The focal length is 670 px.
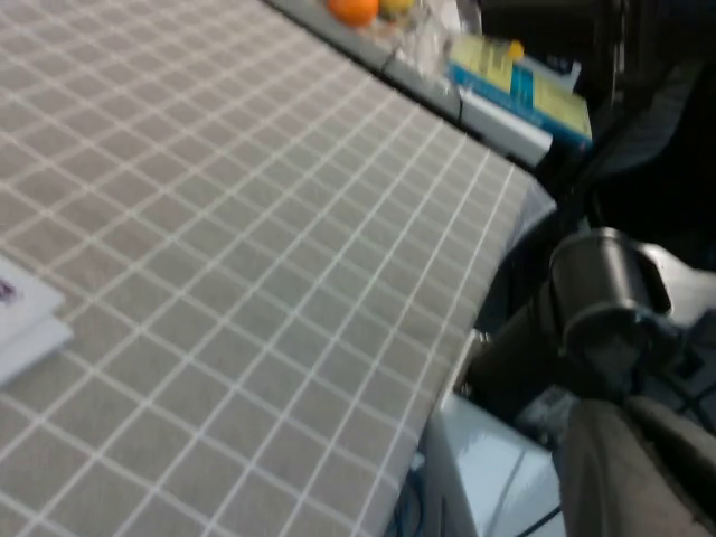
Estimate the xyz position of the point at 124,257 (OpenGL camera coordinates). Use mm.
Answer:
(-169, 14, -501)

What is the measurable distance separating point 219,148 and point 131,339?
256mm

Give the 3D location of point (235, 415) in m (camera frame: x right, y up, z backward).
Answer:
(-0.079, -0.092, -0.452)

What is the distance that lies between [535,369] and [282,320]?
194 mm

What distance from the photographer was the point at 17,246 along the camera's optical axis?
46.5cm

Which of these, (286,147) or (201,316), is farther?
(286,147)

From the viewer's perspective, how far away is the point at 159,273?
0.505m

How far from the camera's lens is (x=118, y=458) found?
0.395 m

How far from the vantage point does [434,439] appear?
0.509 metres

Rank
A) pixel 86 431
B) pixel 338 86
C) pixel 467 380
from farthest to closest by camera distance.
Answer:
pixel 338 86
pixel 467 380
pixel 86 431

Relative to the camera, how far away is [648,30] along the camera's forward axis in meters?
0.346

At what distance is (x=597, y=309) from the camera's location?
42.3cm

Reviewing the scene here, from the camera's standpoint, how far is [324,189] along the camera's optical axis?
682mm

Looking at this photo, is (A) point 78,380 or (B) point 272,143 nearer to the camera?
(A) point 78,380

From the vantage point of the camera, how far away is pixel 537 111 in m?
1.051

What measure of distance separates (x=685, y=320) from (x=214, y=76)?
531 mm

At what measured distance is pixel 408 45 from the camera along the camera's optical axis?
102.3 cm

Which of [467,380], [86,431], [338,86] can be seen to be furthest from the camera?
[338,86]

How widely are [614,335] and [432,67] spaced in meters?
0.682

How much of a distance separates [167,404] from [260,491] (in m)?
0.081

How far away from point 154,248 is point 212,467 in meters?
0.185

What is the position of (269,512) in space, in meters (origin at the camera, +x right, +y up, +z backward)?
(-0.052, -0.144, -0.416)
